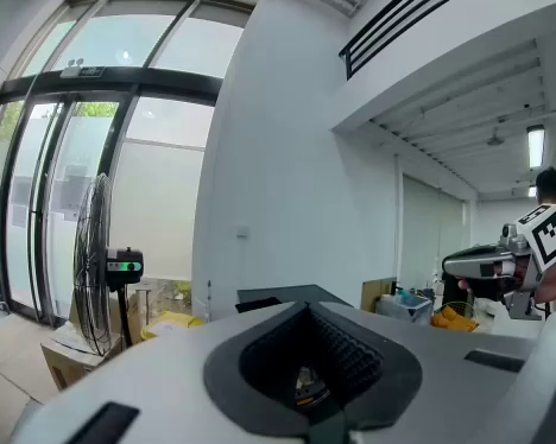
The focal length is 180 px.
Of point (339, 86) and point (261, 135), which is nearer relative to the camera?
point (261, 135)

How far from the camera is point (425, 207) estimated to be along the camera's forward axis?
228.8cm

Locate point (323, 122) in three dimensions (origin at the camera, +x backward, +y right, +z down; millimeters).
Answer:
(-1570, 423, -979)

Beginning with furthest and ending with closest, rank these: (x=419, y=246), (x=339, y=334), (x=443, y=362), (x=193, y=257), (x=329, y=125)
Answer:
1. (x=419, y=246)
2. (x=329, y=125)
3. (x=193, y=257)
4. (x=339, y=334)
5. (x=443, y=362)

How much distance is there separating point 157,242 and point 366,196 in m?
2.03

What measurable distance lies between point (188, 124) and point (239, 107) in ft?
1.67

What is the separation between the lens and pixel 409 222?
213.1 cm

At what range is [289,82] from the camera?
57.40 inches

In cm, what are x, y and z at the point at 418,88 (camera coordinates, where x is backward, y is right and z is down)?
(-85.3, 97.6, -98.4)

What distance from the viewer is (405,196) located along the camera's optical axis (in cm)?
210.6

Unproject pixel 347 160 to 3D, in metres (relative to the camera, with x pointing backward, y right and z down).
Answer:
(-1.652, 0.688, -0.624)

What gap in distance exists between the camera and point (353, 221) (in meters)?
1.67

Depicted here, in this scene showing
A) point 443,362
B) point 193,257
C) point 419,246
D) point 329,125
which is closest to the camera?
point 443,362

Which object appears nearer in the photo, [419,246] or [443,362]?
[443,362]

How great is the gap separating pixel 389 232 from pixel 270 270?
1.45 meters

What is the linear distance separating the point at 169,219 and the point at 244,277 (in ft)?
2.59

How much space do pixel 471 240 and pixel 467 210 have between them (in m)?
0.75

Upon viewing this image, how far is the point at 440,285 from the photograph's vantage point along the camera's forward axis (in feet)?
7.83

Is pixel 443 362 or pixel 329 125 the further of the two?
pixel 329 125

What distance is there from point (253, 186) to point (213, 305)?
95.5 centimetres

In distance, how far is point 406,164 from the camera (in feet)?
6.51

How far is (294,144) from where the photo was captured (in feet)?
4.86

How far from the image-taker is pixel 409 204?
6.992ft
